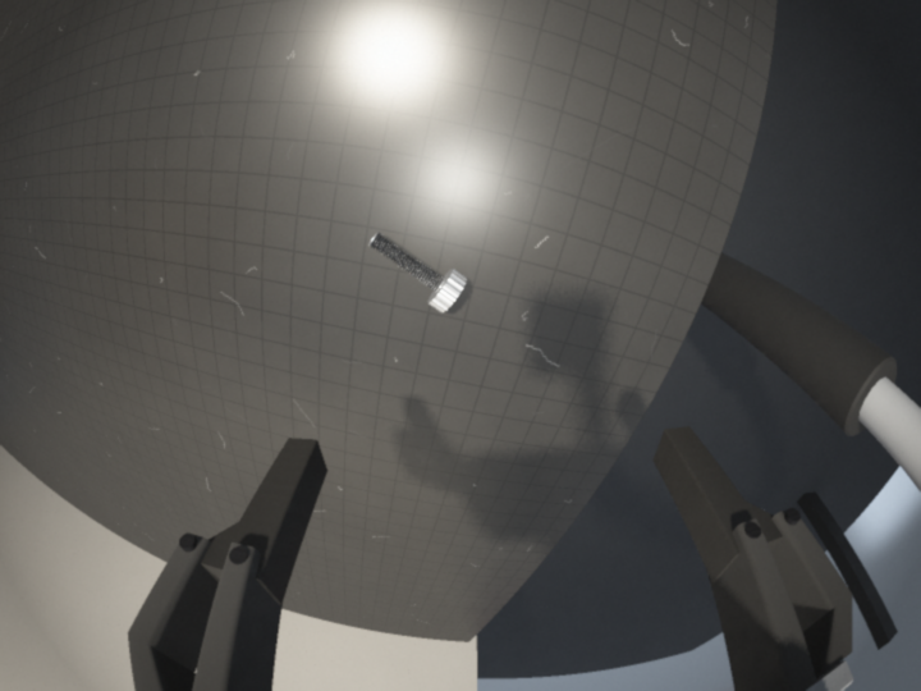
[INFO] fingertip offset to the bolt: left: 2.6 cm, up: 2.9 cm and forward: 7.9 cm
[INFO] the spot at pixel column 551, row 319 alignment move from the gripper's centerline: right: 3.5 cm and up: 0.3 cm
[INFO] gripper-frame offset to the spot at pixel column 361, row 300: left: 5.9 cm, up: 1.3 cm and forward: 9.2 cm
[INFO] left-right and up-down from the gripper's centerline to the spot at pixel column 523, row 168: right: 1.7 cm and up: 7.5 cm
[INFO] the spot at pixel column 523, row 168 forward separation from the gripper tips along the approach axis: 9.1 cm
